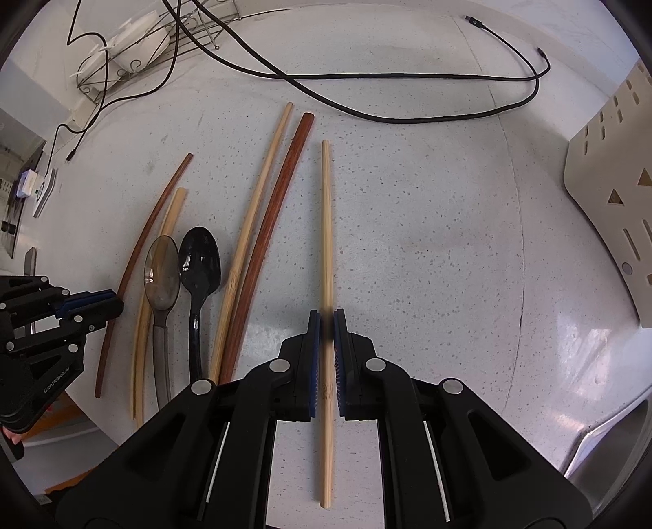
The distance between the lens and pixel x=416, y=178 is 0.141 m.
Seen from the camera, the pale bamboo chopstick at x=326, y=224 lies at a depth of 0.141 m.
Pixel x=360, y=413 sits 0.067 m from the camera.
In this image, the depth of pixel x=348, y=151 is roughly 0.151 m.
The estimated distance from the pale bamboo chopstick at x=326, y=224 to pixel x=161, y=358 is 0.142 m.
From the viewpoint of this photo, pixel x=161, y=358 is 0.134 m away.
